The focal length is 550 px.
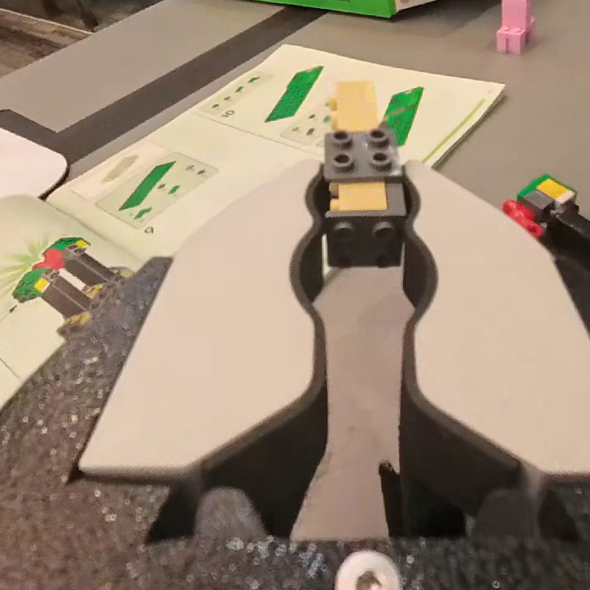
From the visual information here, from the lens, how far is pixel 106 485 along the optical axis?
6.9 cm

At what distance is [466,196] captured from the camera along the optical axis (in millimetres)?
107

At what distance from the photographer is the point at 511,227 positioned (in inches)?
3.87

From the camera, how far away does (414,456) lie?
0.079 meters

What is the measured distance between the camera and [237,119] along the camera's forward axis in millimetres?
333

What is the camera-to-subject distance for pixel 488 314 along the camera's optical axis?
83 millimetres

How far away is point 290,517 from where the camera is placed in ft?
0.569

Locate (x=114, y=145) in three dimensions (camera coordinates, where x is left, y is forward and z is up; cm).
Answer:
(11.1, 34.9, 9.6)

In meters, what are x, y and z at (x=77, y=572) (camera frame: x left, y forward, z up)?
(0.021, 0.062, -0.026)

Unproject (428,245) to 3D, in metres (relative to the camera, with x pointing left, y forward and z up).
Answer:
(-0.024, 0.096, 0.009)

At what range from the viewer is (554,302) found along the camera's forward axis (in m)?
0.083

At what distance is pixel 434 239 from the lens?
97 mm
